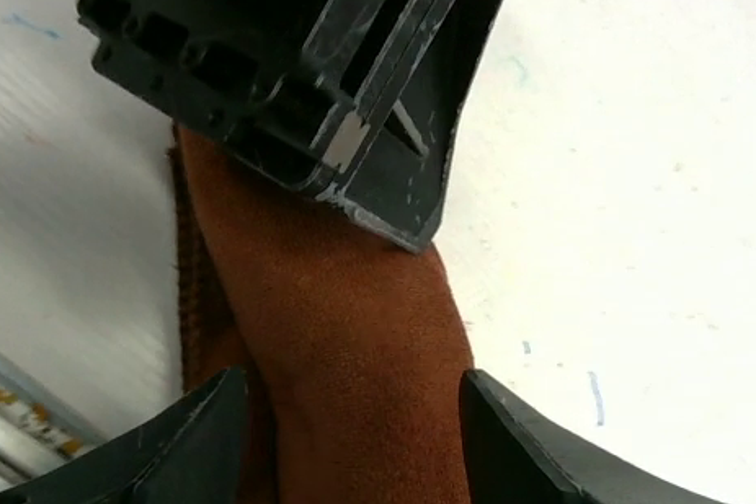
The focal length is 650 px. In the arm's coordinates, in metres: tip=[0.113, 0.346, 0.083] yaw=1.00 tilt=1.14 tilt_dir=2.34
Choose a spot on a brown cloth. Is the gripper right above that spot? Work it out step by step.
Brown cloth: pixel (342, 327)
Going straight down, the gripper lands at: (313, 392)
Gap right in the image ≈ 0.006 m
Gap up in the image ≈ 0.017 m
Image right, in the arm's axes = (cos(yaw), sin(yaw)) = (cos(1.00), sin(1.00)) = (0.540, 0.841)
Image up, in the arm's axes = (-sin(yaw), cos(yaw)) = (-0.841, 0.540)
Move = gap right × image right + gap up × image up = 0.006 × (0.540, 0.841) + 0.017 × (-0.841, 0.540) = (-0.011, 0.014) m
New position = tip + move = (0.113, 0.346) + (-0.011, 0.014) = (0.102, 0.360) m
Length of the move = √((-0.011)² + 0.014²) = 0.018 m
Lined up (within 0.02 m)? 0.018 < 0.02, so yes
